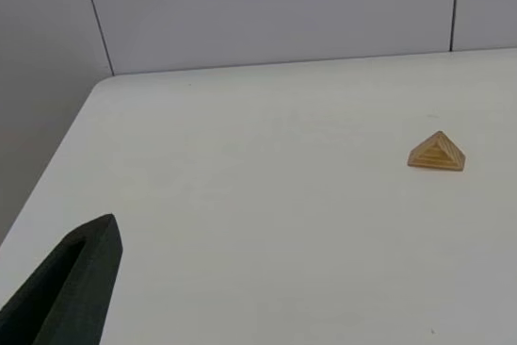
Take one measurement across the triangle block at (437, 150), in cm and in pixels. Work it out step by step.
Physical size ~ 4.1 cm
Edge pixels: (413, 148), (461, 152)
Apparent size = sqrt((461 - 413)**2 + (152 - 148)**2) = 48 px
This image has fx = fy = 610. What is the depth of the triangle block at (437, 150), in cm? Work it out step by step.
Distance = focal length * physical size / apparent size = 610 * 4.1 / 48 = 52.1 cm
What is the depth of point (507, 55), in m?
0.696
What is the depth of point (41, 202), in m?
0.522
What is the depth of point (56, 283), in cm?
10.2
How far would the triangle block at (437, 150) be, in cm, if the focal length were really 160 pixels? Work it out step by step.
Distance = focal length * physical size / apparent size = 160 * 4.1 / 48 = 13.7 cm
